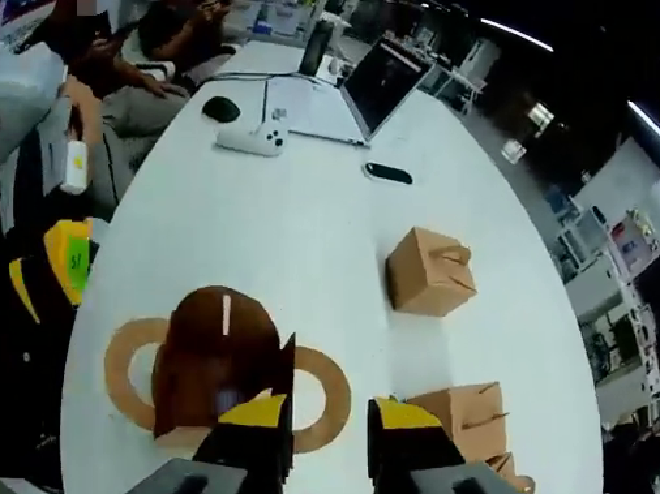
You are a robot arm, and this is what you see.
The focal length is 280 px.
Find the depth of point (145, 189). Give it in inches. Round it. Around 14 in
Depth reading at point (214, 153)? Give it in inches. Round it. Around 18 in
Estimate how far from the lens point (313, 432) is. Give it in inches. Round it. Around 5 in
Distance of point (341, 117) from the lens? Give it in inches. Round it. Around 27 in
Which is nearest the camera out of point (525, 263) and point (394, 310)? Point (394, 310)
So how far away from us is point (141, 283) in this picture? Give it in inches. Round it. Around 11 in
